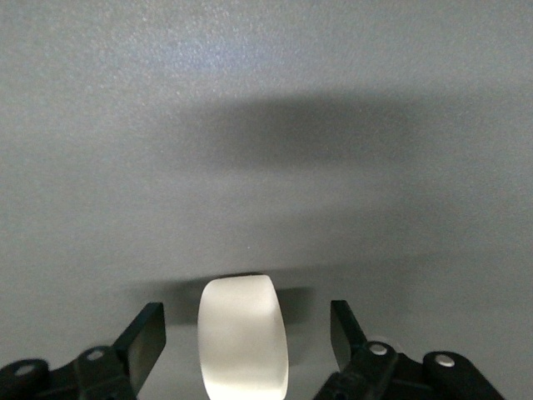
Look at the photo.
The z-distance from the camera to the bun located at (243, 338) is 5.1 in.
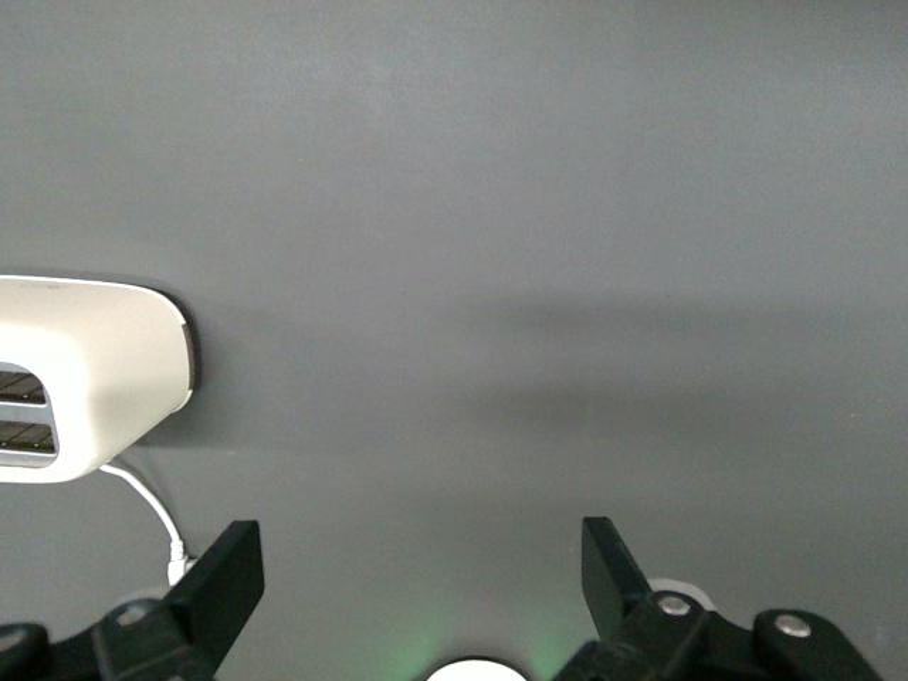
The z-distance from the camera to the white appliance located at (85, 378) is 15.7 in.
